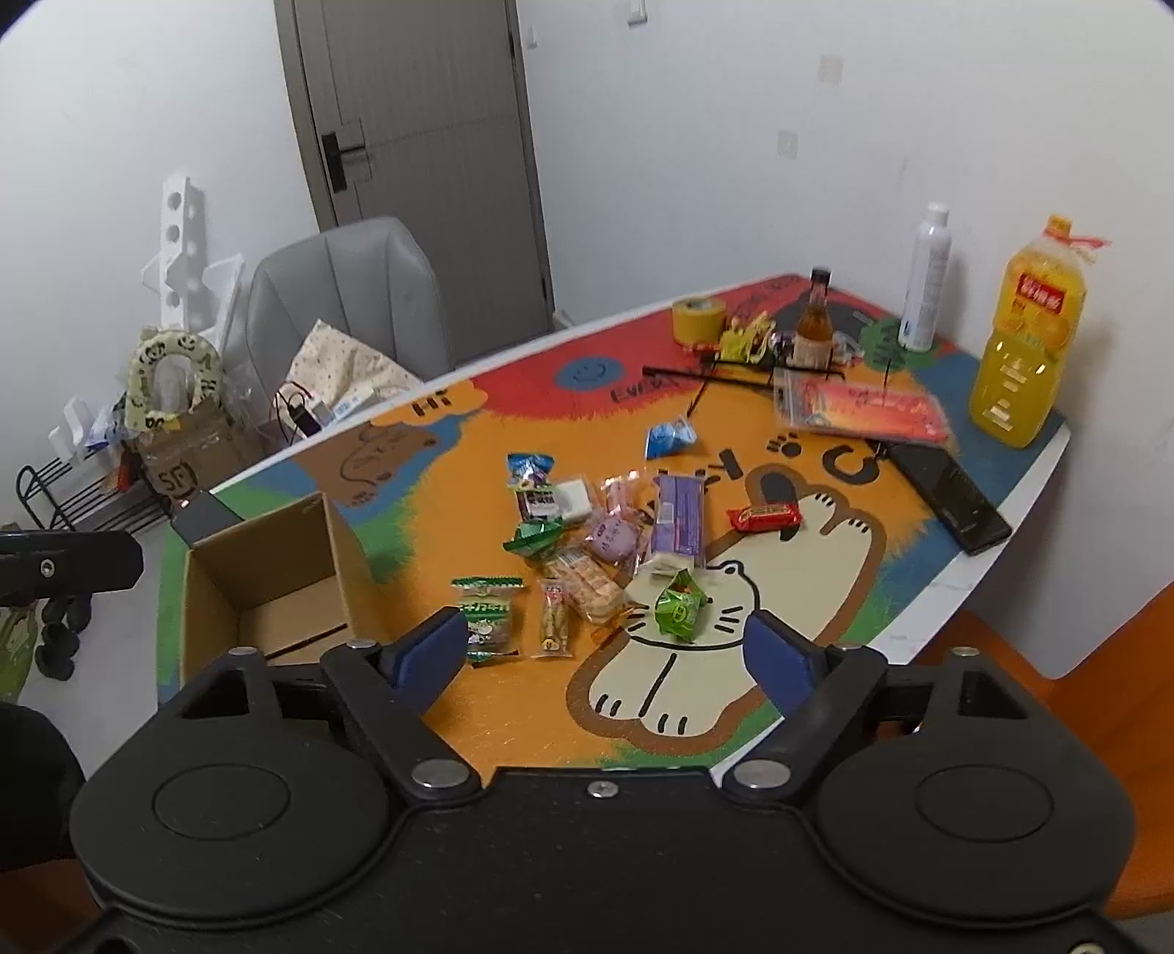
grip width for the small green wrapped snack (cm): 4
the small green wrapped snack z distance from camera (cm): 42
